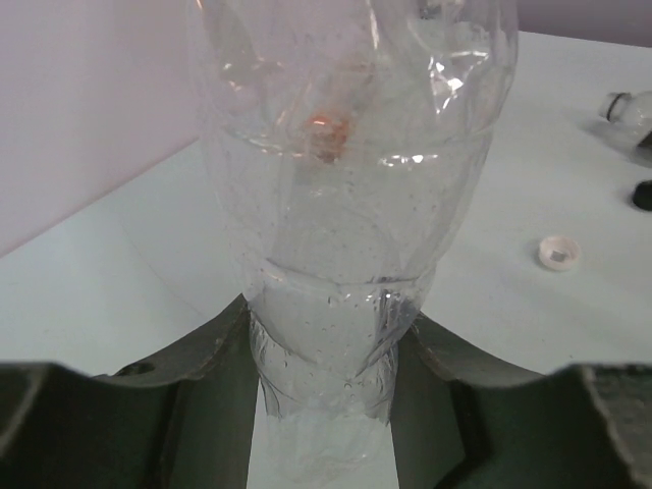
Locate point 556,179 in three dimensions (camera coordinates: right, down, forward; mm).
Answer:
(234, -70, 407)

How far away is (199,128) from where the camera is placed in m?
0.647

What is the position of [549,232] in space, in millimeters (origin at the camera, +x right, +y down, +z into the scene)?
(203, -13, 364)

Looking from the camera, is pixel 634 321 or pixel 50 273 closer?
pixel 634 321

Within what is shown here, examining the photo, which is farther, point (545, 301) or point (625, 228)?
point (625, 228)

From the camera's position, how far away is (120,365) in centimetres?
37.4

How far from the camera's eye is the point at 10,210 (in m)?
0.536

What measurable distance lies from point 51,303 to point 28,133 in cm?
22.7

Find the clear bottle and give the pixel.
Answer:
(336, 255)

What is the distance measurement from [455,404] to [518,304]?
29.5cm

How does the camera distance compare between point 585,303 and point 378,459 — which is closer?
point 378,459

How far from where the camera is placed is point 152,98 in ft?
1.906

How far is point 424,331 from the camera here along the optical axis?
99 millimetres

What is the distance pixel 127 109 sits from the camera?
567 millimetres

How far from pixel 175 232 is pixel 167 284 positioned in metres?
0.085

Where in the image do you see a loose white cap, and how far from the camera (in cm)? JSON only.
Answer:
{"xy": [557, 252], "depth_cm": 34.5}

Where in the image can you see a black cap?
(642, 194)

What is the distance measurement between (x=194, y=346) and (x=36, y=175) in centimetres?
59.1

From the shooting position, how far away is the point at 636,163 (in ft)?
1.302

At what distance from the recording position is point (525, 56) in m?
0.591
